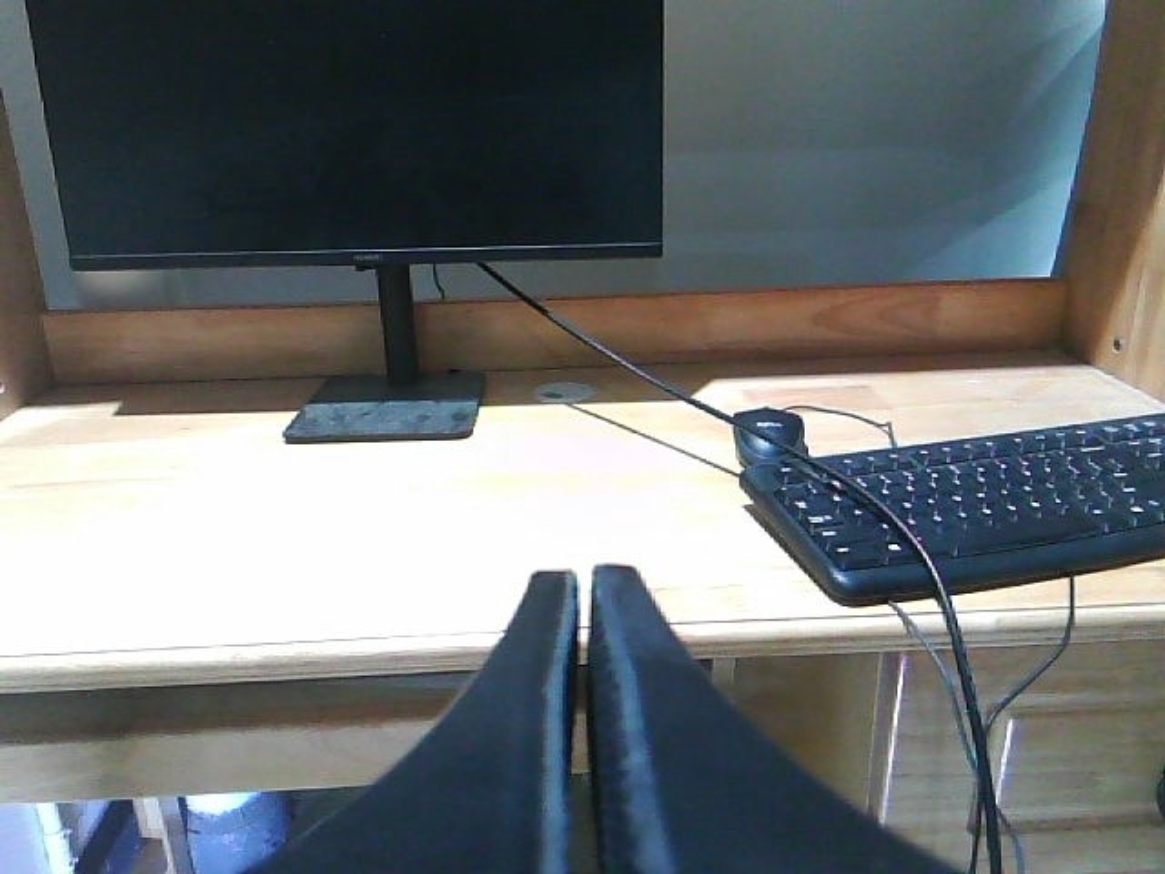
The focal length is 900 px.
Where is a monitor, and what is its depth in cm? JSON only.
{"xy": [348, 128], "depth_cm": 77.6}
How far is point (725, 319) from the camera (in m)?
1.043
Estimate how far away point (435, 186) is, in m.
0.789
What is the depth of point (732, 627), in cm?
54.0
